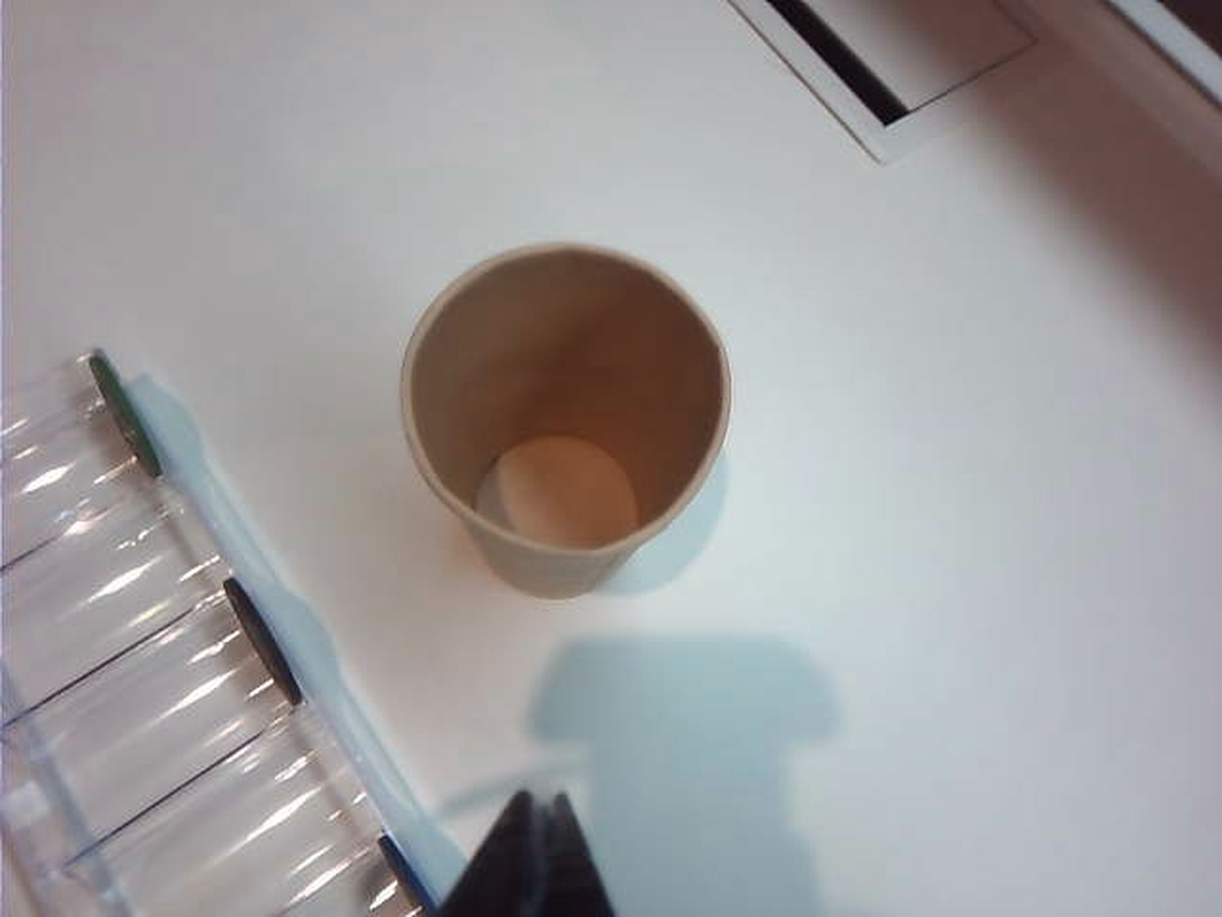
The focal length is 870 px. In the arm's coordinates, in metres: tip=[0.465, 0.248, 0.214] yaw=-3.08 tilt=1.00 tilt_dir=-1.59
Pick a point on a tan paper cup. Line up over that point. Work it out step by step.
Tan paper cup: pixel (568, 415)
Going straight down, the gripper lands at: (511, 839)
Gap right in the image ≈ 0.007 m
Gap up in the image ≈ 0.121 m
Image right, in the arm's axes = (cos(yaw), sin(yaw)) = (cos(-3.08), sin(-3.08)) = (-0.998, -0.062)
Image up, in the arm's axes = (-sin(yaw), cos(yaw)) = (0.062, -0.998)
Move = gap right × image right + gap up × image up = 0.007 × (-0.998, -0.062) + 0.121 × (0.062, -0.998) = (0.001, -0.121) m
Target = tip + move = (0.465, 0.248) + (0.001, -0.121) = (0.466, 0.127) m
Distance to move = √(0.001² + (-0.121)²) = 0.121 m
Already lined up (within 0.02 m)? 0.121 ≥ 0.02, so no
